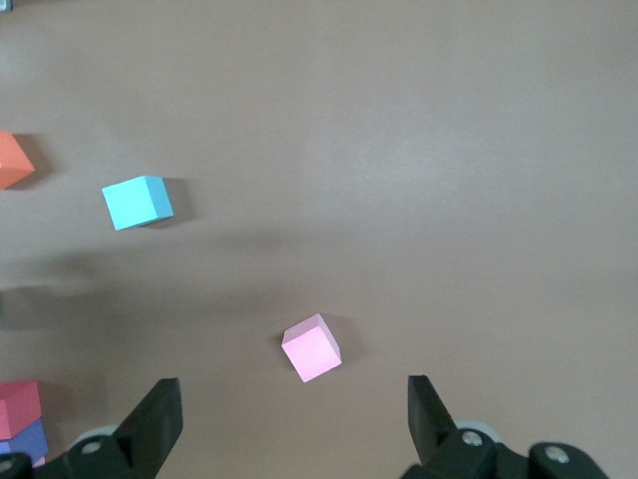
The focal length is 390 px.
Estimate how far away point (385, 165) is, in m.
0.56
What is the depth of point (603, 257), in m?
0.56
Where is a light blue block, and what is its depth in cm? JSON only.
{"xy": [137, 202], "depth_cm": 50.8}
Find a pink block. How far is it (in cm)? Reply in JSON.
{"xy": [312, 347], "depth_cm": 51.8}
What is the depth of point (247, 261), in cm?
57.7
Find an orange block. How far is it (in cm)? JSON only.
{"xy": [14, 160], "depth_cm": 52.8}
